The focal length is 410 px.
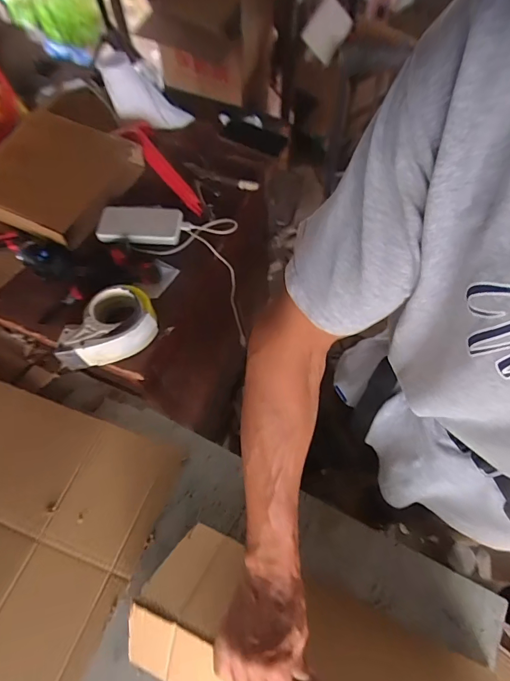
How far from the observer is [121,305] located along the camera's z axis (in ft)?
2.480

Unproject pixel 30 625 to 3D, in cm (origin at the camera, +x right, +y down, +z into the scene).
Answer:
(-31.9, 40.3, 58.9)

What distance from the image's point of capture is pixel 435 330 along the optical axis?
12.67 inches

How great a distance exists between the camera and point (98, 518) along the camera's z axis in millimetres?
648

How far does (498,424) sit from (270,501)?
221 mm

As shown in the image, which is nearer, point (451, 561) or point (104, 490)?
point (104, 490)

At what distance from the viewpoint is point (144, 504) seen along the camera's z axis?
665mm

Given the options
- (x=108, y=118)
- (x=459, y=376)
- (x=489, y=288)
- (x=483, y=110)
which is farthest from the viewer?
(x=108, y=118)

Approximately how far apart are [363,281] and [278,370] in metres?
0.126

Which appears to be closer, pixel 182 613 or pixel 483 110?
pixel 483 110

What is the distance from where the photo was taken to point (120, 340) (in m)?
0.681

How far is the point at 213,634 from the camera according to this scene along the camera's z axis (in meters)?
0.446

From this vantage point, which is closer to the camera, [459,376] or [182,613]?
[459,376]

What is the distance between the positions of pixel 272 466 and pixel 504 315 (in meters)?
0.254

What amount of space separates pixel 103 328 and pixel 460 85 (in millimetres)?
601

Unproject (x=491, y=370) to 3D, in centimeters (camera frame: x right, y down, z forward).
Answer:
(15.4, 2.0, 26.7)

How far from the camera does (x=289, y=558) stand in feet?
1.395

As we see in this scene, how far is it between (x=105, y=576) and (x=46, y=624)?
9.4cm

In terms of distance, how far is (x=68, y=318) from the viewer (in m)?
0.782

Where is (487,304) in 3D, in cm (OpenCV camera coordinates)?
(13.8, -2.1, 24.3)

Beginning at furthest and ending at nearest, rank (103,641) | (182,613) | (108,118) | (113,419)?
(108,118)
(113,419)
(103,641)
(182,613)

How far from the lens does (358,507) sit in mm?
1238

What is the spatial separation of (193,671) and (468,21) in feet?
2.386
